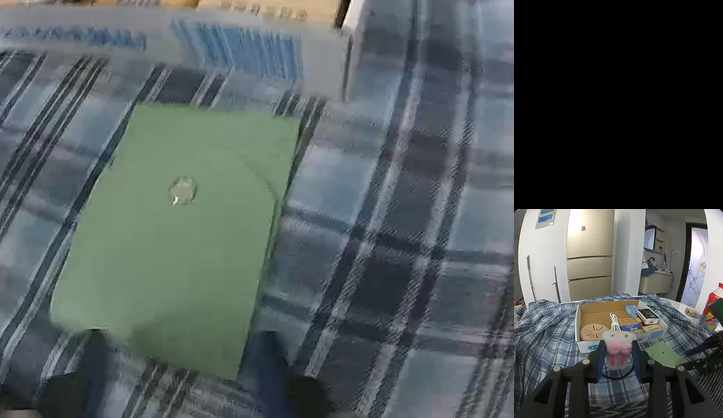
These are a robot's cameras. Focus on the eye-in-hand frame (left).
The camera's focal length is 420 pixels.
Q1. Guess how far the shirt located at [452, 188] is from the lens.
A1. 5 inches.

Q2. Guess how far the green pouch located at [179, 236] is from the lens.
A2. 6 inches.

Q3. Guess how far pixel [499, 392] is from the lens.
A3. 4 inches.

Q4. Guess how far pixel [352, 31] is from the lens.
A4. 5 inches.

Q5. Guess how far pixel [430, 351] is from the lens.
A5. 5 inches.

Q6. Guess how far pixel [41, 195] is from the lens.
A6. 6 inches.

